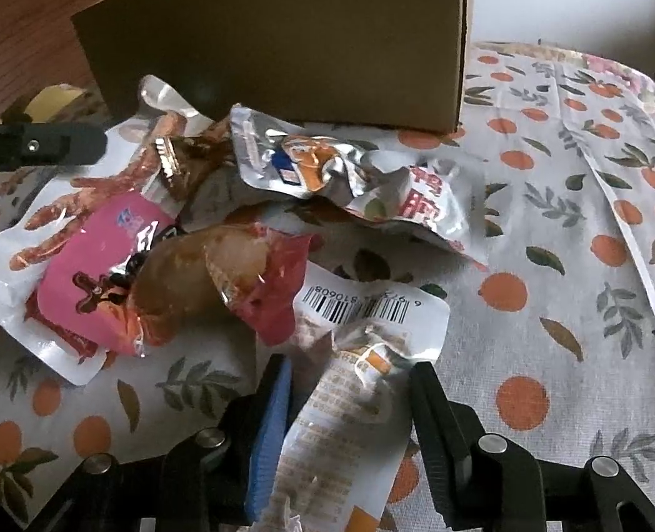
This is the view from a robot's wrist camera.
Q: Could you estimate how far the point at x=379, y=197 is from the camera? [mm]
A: 167 mm
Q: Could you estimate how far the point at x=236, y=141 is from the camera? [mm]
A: 160 mm
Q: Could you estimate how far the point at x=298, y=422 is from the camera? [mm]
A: 106 mm
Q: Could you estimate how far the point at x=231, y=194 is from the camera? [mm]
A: 200 mm
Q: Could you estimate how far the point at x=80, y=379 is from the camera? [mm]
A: 139 mm
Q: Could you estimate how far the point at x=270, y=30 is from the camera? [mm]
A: 204 mm
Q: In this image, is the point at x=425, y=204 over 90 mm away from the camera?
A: Yes
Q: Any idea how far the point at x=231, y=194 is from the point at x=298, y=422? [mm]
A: 133 mm
